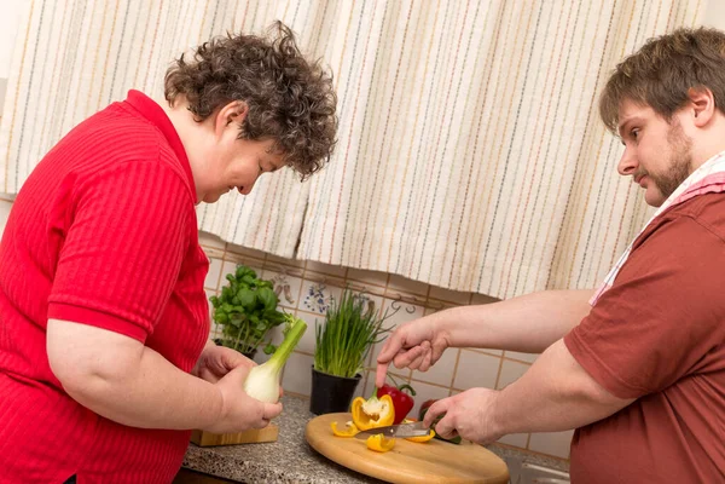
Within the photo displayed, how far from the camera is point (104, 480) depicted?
116 cm

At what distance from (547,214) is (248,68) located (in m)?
1.06

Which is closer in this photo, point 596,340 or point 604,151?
point 596,340

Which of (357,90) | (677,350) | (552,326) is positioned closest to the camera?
(677,350)

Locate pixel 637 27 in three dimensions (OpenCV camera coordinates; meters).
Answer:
(0.67, -0.52, 2.02)

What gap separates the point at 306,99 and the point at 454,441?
3.07 feet

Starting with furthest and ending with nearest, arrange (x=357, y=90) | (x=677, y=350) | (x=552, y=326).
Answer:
(x=357, y=90) → (x=552, y=326) → (x=677, y=350)

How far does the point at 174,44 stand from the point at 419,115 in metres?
0.64

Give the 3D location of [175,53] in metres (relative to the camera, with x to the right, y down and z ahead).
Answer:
(-0.47, -0.47, 2.10)

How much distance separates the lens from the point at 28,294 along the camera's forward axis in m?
1.10

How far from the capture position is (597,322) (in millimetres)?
1188

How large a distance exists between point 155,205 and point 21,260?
0.23m

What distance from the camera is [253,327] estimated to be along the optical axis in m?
2.00

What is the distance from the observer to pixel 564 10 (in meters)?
2.03

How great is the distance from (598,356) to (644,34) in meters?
1.12

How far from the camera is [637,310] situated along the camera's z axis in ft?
3.73

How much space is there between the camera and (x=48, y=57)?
2066 millimetres

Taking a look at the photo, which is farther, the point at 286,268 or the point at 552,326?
the point at 286,268

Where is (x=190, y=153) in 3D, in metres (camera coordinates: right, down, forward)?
(-0.25, -0.13, 1.20)

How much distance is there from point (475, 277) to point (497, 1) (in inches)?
26.5

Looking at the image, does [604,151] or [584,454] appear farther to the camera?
[604,151]

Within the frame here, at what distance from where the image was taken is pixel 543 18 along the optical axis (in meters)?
2.05

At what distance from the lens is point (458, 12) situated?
203 cm
